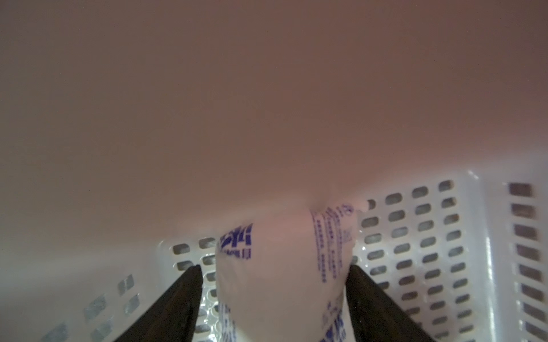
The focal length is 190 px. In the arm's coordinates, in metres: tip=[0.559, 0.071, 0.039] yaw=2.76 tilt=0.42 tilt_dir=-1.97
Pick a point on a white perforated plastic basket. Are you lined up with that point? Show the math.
White perforated plastic basket: pixel (451, 241)
Spot straight below the gripper: (271, 276)
Gap right in the image ≈ 0.109 m
Gap up in the image ≈ 0.008 m
Image right, in the arm's axes = (cos(yaw), sin(yaw)) = (cos(2.76), sin(2.76)) = (-0.928, 0.372)
Image up, in the arm's axes = (-sin(yaw), cos(yaw)) = (-0.372, -0.928)
Move = gap right · image right + gap up · image up = 0.109 · (-0.928, 0.372) + 0.008 · (-0.372, -0.928) = (-0.104, 0.033) m
Target = tip + move = (0.559, 0.071) + (-0.104, 0.033) = (0.455, 0.104) m
Length of the move = √((-0.104)² + 0.033²) = 0.109 m
Lined up (within 0.02 m)? 0.109 ≥ 0.02, so no
